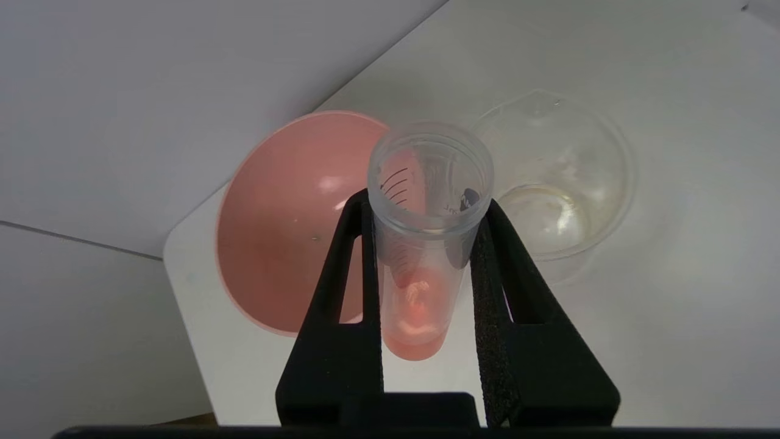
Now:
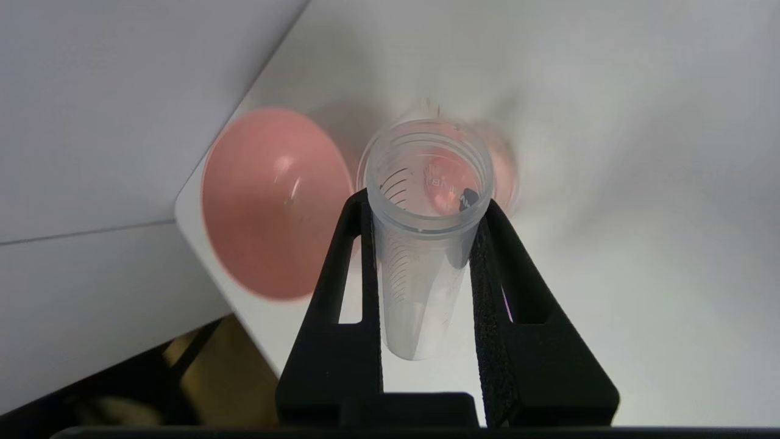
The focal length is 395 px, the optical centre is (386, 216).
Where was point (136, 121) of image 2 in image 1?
[180, 106]
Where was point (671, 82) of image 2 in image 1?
[773, 132]
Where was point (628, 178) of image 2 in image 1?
[738, 226]
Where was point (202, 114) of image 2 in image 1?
[245, 128]
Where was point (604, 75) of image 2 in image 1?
[695, 123]
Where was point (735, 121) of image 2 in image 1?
out of view
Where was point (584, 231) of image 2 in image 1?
[690, 286]
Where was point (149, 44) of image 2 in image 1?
[230, 22]
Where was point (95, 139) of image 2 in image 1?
[129, 109]
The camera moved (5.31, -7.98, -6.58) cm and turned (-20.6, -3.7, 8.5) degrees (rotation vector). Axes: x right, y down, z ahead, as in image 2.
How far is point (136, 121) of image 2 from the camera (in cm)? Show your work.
In image 1: (180, 106)
Lens distortion: small
Corrected for the turn = (180, 106) rotated by (20.6, 3.7, -8.5) degrees = (153, -27)
Parallax in y = -27 − 121 = -148 px
Pixels from centre = -27 − 216 = -243 px
Depth = (focal length × move down − pixels from centre × move ahead) ÷ parallax = (395 × (-7.98) − (-243) × (-6.58)) ÷ (-148) = (-3152.1 − 1598.94) ÷ (-148) = -4751.04 ÷ (-148) = 32.1 cm
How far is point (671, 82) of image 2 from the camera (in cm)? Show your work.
In image 1: (773, 132)
Lens distortion: small
Corrected for the turn = (773, 132) rotated by (20.6, 3.7, -8.5) degrees = (882, -132)
Parallax in y = -132 − 82 = -214 px
Pixels from centre = -132 − 216 = -348 px
Depth = (focal length × move down − pixels from centre × move ahead) ÷ parallax = (395 × (-7.98) − (-348) × (-6.58)) ÷ (-214) = (-3152.1 − 2289.84) ÷ (-214) = -5441.94 ÷ (-214) = 25.4 cm
